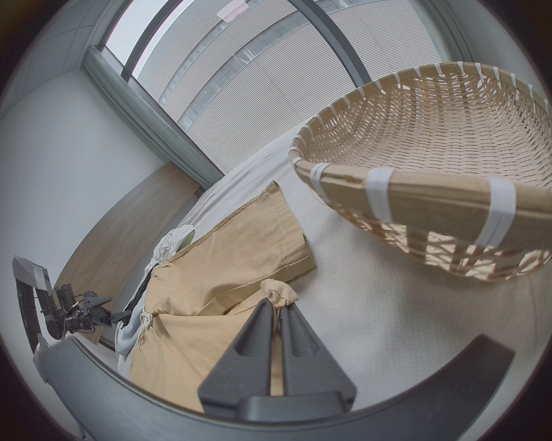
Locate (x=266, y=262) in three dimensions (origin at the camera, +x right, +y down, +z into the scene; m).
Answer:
(-0.009, 0.042, 0.147)

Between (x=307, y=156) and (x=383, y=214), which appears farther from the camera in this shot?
(x=307, y=156)

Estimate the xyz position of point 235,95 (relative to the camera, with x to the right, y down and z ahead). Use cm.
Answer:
(-30.0, -94.1, 89.2)

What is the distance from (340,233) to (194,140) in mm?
1501

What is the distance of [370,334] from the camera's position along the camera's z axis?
0.06 metres

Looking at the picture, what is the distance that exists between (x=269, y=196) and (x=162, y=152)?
4.815 ft

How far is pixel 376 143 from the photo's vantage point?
159 millimetres

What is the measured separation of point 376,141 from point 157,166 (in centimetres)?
164.2

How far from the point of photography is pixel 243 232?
9.51 inches

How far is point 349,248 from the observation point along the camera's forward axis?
114 millimetres

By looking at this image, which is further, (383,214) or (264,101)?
(264,101)

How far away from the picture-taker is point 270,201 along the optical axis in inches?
10.63

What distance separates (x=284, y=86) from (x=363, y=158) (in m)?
1.09

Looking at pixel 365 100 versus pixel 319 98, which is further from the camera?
pixel 319 98

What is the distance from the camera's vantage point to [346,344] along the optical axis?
0.07 meters

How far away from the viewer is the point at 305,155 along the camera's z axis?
5.15 inches

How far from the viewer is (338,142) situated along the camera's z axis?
17.3 cm

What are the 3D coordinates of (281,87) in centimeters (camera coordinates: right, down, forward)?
(4.3, -93.7, 82.9)

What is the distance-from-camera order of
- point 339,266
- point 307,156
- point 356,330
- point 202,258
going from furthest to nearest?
point 202,258
point 307,156
point 339,266
point 356,330

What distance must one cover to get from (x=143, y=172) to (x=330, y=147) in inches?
59.94

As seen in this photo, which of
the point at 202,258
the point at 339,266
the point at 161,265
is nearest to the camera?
the point at 339,266

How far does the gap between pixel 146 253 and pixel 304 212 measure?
44.05 inches

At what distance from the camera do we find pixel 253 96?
88.9cm
